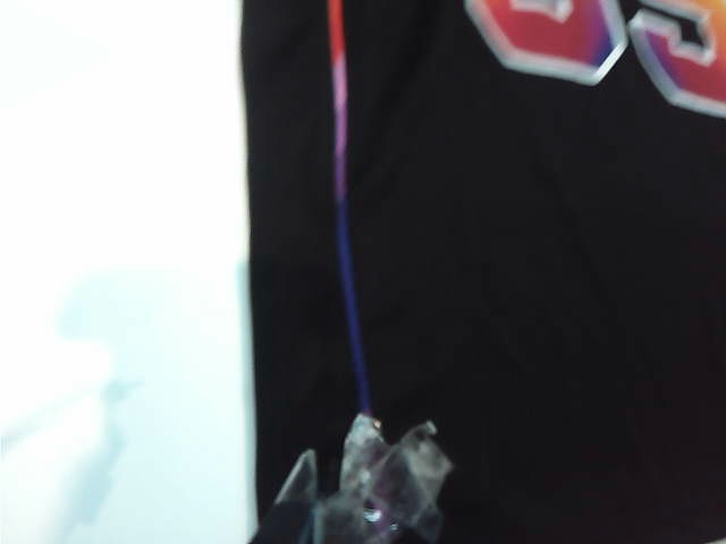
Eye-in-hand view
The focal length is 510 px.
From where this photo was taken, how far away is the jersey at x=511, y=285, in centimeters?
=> 22.1 cm
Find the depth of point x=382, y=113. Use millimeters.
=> 207 mm
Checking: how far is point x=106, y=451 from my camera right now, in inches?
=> 5.8 in
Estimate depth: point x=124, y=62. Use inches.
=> 6.9 in
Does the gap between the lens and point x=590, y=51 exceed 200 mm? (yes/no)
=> yes
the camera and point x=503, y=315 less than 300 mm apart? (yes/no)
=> yes
